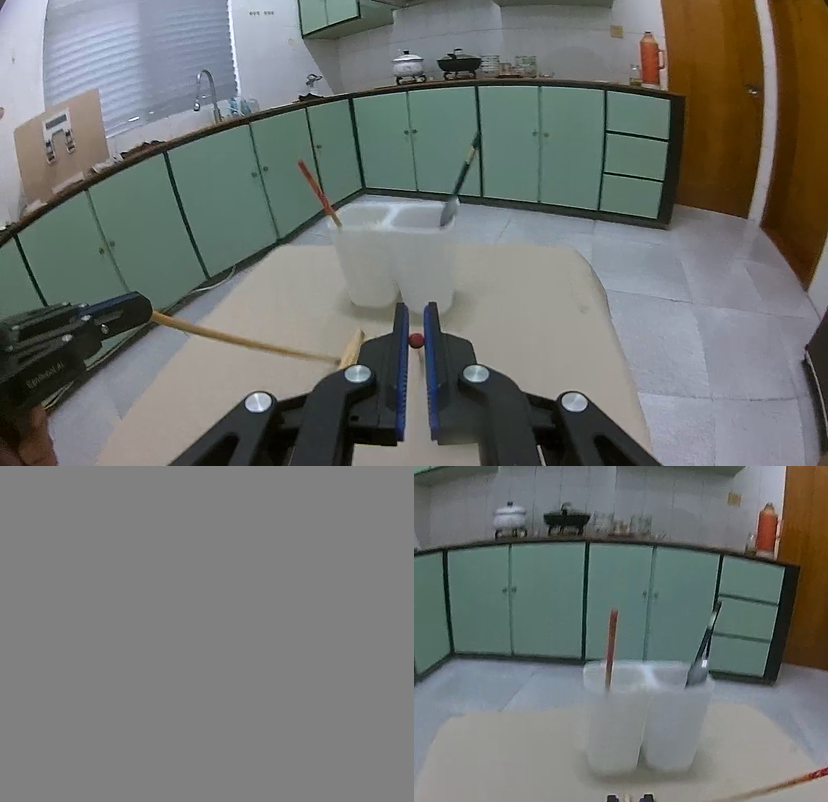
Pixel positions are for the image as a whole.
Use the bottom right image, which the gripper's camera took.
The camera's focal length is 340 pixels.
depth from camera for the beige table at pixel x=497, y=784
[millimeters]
Estimated at 356mm.
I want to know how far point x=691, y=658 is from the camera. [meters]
Somewhere near 1.957m.
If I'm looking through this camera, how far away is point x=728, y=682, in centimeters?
The camera is 195.0cm from point x=728, y=682.
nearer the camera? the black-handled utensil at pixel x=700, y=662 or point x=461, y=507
The black-handled utensil at pixel x=700, y=662 is closer.
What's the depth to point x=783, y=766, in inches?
16.4in.
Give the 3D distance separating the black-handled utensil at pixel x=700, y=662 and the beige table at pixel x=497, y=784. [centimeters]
Around 29.9cm, point to point.
